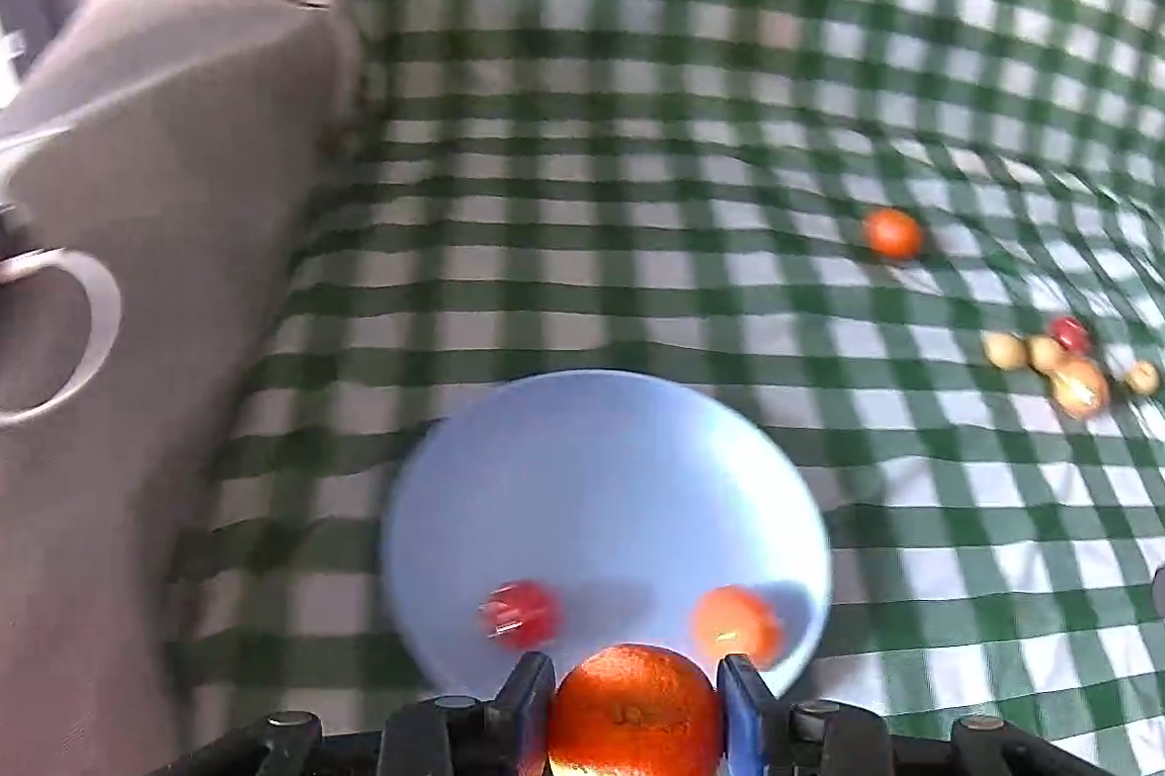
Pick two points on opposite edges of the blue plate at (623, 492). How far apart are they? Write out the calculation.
Real size ≈ 19.6 cm
Opposite edges: (382, 535), (824, 530)
Apparent size = √((824 − 382)² + (535 − 530)²) = 442 px
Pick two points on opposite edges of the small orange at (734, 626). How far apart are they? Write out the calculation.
Real size ≈ 3.6 cm
Opposite edges: (692, 626), (780, 627)
Apparent size = √((780 − 692)² + (627 − 626)²) = 88 px
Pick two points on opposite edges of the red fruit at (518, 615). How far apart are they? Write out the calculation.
Real size ≈ 3.2 cm
Opposite edges: (480, 615), (559, 615)
Apparent size = 559 − 480 = 79 px
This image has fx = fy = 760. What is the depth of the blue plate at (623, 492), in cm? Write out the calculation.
Depth = focal length × real size / apparent size = 760 × 19.6 / 442 = 33.7 cm
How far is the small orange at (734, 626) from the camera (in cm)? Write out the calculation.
Depth = focal length × real size / apparent size = 760 × 3.6 / 88 = 31.1 cm
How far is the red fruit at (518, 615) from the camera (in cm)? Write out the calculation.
Depth = focal length × real size / apparent size = 760 × 3.2 / 79 = 30.8 cm
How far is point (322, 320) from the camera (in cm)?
40.1
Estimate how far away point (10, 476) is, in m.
0.184
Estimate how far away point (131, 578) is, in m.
0.222
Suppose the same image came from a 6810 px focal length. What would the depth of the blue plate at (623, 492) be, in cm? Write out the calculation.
Depth = focal length × real size / apparent size = 6810 × 19.6 / 442 = 302.0 cm
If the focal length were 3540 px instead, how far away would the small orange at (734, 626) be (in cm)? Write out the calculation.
Depth = focal length × real size / apparent size = 3540 × 3.6 / 88 = 144.8 cm
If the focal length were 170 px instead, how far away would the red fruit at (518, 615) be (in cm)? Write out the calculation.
Depth = focal length × real size / apparent size = 170 × 3.2 / 79 = 6.9 cm
